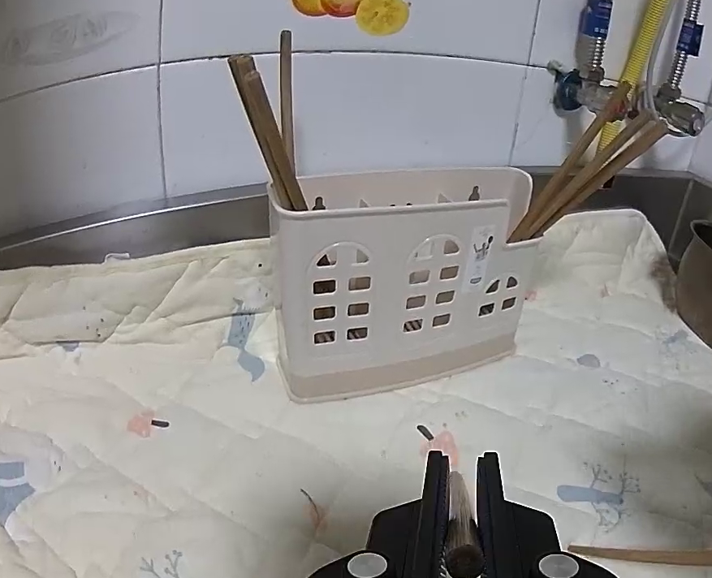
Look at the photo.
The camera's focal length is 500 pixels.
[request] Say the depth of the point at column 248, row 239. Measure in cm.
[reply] 39.5 cm or so.
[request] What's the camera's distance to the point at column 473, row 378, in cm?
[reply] It's about 37.2 cm away.
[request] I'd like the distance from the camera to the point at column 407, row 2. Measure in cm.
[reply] 36.9 cm from the camera.
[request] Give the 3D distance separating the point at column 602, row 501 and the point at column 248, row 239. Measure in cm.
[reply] roughly 32.2 cm
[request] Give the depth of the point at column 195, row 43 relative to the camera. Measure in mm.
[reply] About 333 mm from the camera.
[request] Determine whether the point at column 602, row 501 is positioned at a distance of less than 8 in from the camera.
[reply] no
